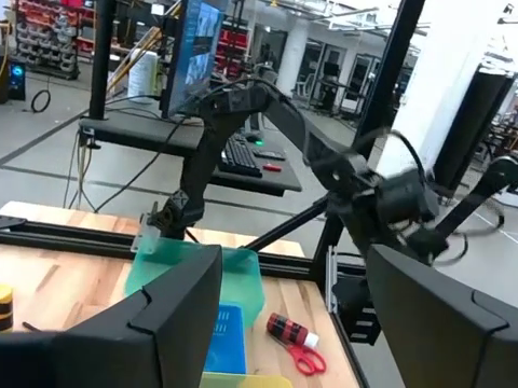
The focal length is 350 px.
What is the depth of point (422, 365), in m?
0.08
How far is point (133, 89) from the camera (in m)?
1.47
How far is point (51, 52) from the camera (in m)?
5.42
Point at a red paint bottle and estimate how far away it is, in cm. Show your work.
Location: (285, 329)
Edges: (267, 321), (317, 345)
Size in pixels = √((317 − 267)² + (345 − 321)²) = 55 px
True size ≈ 10.2 cm
Distance = focal length × true size ÷ size in pixels = 350 × 10.2 ÷ 55 = 64.9 cm
